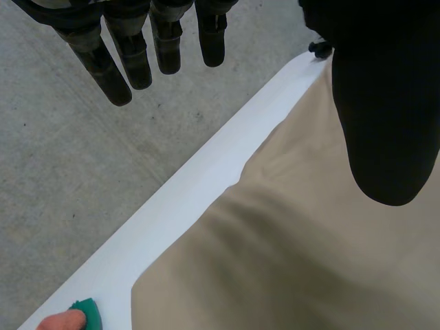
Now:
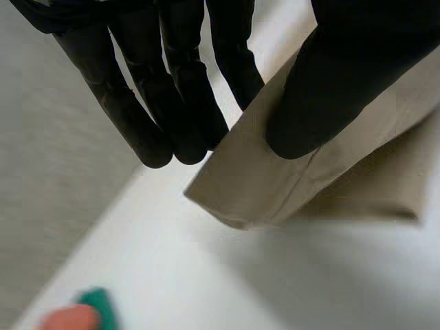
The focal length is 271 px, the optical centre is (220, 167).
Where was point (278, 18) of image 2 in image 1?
[263, 100]
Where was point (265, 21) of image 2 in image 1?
[254, 100]
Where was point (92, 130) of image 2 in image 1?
[106, 175]
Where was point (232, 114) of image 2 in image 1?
[216, 173]
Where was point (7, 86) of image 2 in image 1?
[49, 138]
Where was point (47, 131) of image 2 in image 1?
[71, 173]
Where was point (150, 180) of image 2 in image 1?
[146, 219]
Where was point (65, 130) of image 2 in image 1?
[85, 174]
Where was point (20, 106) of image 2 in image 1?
[55, 153]
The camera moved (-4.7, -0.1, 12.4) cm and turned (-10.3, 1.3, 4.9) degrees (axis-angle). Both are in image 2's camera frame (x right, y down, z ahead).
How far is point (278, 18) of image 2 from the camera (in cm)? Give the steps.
Match in image 1: (263, 100)
Lens distortion: small
Corrected for the turn = (263, 100) rotated by (10.3, -1.3, -4.9) degrees = (251, 42)
Parallax in x = 251 − 278 = -27 px
Pixels from centre = 251 − 220 = 31 px
Depth = (focal length × move right − pixels from centre × move ahead) / parallax = (271 × (-4.7) − 31 × 12.4) / (-27) = (-1273.7 − 384.4) / (-27) = -1658.1 / (-27) = 61.4 cm
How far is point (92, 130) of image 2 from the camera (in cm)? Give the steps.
Match in image 1: (106, 175)
Lens distortion: small
Corrected for the turn = (106, 175) rotated by (10.3, -1.3, -4.9) degrees = (97, 136)
Parallax in y = 136 − 130 = 6 px, too small to triangulate
Depth by eye ≈ 54.4 cm
